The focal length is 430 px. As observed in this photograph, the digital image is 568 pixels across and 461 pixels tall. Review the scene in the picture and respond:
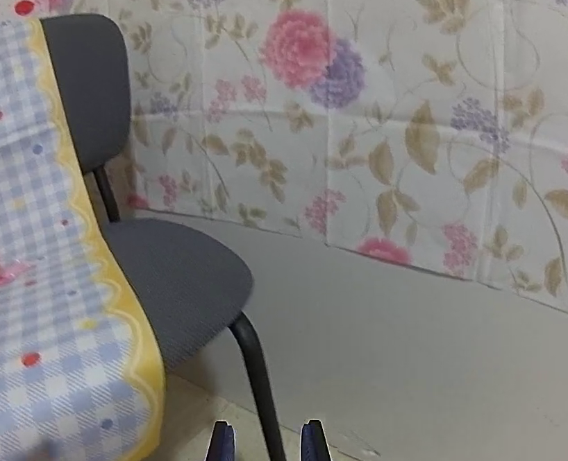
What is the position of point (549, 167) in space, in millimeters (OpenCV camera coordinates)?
(292, -87, 411)

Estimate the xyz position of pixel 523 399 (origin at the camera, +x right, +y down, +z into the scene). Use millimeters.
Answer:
(336, 214, 492)

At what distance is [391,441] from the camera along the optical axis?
0.645m

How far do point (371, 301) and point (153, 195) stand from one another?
44.4cm

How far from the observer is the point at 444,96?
459 millimetres

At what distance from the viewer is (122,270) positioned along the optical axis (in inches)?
15.99

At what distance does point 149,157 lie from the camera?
2.479ft

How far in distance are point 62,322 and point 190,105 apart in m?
0.450

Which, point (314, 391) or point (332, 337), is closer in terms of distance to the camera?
point (332, 337)

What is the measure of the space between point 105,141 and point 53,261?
0.694ft

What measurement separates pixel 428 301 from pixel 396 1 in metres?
0.386

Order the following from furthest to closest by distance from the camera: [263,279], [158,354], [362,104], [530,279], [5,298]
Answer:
[263,279], [362,104], [530,279], [5,298], [158,354]

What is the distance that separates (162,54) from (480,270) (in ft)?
1.921

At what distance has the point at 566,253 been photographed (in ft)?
1.388

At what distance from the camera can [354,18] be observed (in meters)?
0.485

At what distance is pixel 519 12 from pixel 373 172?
10.98 inches

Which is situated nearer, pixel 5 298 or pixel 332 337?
pixel 5 298

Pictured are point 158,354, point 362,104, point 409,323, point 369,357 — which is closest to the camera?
point 158,354

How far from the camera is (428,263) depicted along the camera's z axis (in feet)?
1.737

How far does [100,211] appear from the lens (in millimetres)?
640

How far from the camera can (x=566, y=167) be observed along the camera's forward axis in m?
0.400

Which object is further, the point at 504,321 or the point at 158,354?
the point at 504,321

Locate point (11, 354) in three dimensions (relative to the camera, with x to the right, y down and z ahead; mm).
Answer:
(-211, 85, 273)
